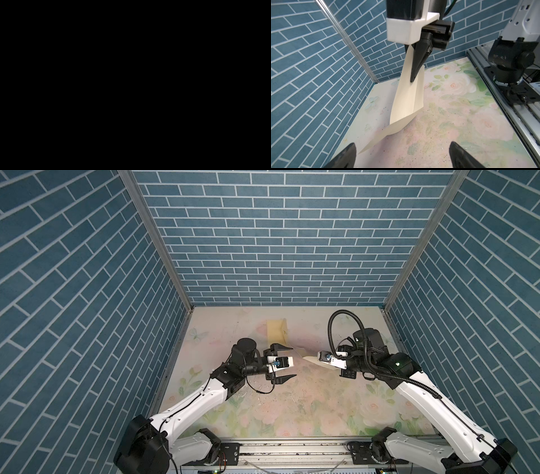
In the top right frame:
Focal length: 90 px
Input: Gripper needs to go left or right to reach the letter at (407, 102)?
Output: Right
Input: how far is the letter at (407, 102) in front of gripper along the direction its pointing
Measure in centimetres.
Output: About 11.9 cm
